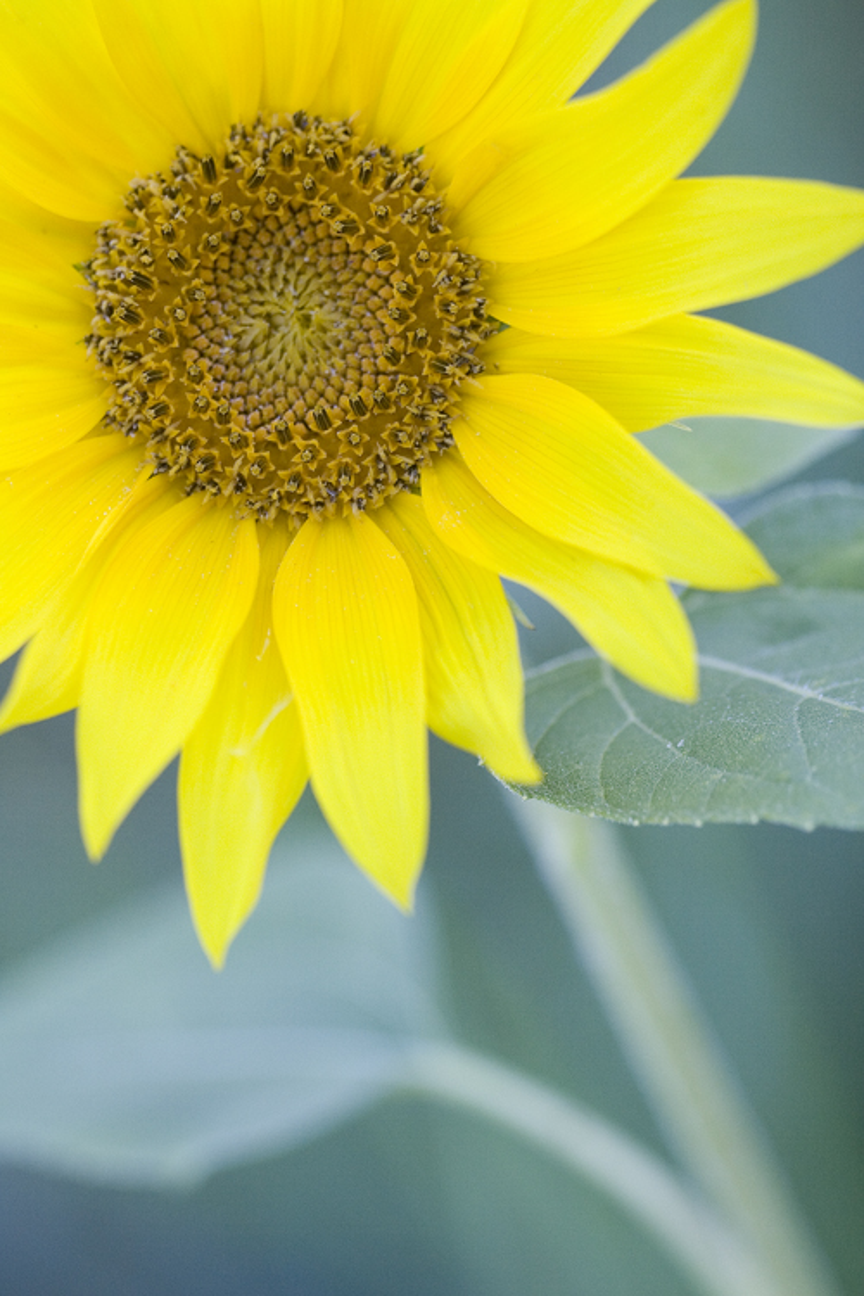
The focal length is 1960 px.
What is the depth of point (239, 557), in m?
0.25
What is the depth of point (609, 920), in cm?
30.2
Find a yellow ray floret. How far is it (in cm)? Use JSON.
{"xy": [241, 769], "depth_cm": 23.8}
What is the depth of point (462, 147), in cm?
24.4
